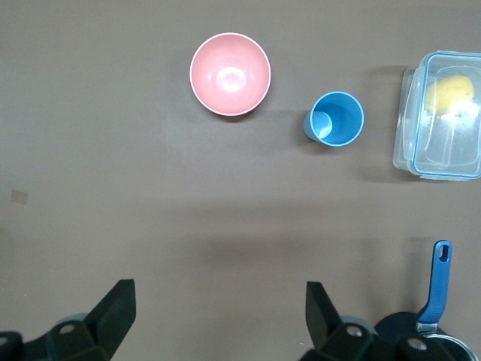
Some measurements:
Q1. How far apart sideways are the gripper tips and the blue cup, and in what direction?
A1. Right: 18.2 centimetres.

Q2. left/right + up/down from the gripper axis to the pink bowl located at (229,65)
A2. Left: 0.8 centimetres, then up: 22.4 centimetres.

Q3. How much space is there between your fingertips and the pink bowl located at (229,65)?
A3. 44.4 centimetres.

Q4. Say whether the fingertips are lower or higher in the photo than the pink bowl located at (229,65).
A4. Lower.

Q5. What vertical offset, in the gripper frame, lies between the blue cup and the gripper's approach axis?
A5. Up: 12.7 centimetres.

